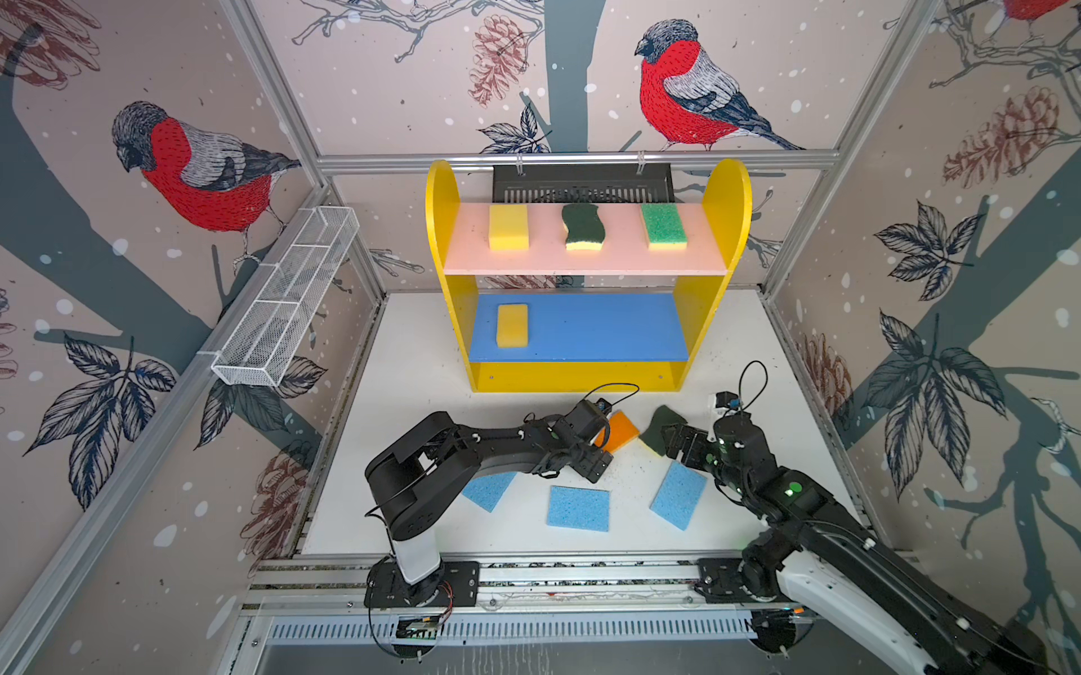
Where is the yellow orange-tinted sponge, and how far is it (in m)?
(512, 319), 0.946 m
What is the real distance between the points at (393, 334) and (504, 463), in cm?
71.7
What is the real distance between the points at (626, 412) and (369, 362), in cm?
67.7
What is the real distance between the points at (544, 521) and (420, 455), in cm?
39.7
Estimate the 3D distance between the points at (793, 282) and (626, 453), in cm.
71.9
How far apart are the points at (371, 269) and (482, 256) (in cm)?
61.9
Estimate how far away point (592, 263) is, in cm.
71.9
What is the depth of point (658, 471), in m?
0.882
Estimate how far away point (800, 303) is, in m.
1.127
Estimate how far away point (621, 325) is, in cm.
95.9
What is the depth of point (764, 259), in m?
1.203
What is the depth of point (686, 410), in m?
0.970
